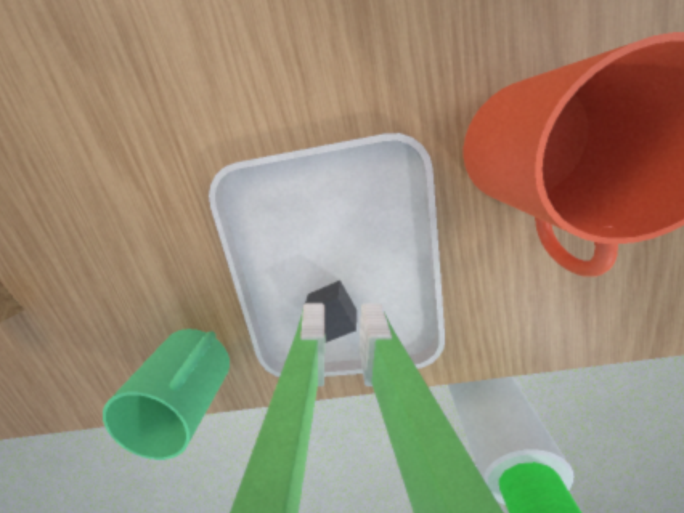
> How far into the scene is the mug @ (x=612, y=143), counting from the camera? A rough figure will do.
Close to 9 inches.
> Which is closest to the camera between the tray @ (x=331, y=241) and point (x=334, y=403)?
The tray @ (x=331, y=241).
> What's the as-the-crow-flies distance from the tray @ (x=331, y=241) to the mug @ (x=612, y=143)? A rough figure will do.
That's roughly 8 inches.
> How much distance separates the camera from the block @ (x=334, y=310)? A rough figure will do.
It's roughly 10 inches from the lens.
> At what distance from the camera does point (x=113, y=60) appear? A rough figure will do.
Estimated at 9 inches.
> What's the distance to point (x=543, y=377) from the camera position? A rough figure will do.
It's roughly 50 inches from the lens.
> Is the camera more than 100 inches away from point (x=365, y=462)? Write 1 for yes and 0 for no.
0
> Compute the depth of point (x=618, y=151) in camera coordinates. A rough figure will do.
It's 8 inches away.
